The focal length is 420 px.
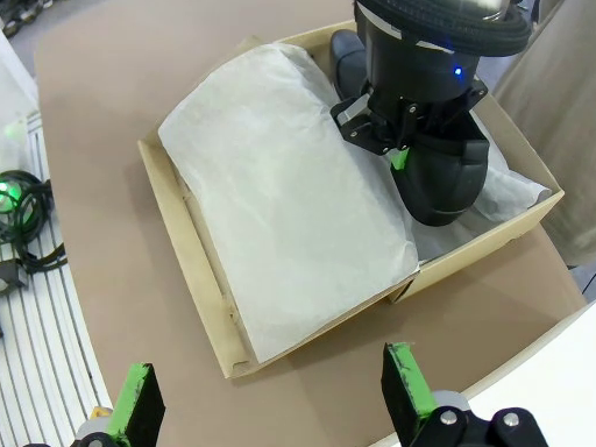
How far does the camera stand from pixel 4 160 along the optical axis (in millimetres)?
666

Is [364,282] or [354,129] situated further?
[364,282]

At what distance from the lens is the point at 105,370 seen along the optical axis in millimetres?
442

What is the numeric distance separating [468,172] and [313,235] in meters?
0.169

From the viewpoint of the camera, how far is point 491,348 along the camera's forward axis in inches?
17.77

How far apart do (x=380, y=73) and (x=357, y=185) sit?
0.169 m

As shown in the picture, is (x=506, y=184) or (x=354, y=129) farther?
(x=506, y=184)

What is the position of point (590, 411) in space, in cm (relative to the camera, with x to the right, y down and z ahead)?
(27.5, 16.8, 29.6)

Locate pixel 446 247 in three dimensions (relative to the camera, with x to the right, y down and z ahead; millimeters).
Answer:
(184, 28, 501)

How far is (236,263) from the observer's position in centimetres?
47.3

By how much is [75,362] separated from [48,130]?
0.381 m

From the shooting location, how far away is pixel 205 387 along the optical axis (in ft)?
1.436

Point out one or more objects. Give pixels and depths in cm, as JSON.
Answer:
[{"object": "shoe", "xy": [438, 176], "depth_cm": 33.6}, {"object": "box", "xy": [184, 234], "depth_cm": 49.3}]

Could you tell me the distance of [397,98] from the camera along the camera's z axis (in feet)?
0.891

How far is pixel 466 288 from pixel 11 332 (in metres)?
0.714

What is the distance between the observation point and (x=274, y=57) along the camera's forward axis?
1.584 ft

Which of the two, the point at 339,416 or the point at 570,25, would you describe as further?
the point at 570,25

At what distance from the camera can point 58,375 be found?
564 millimetres
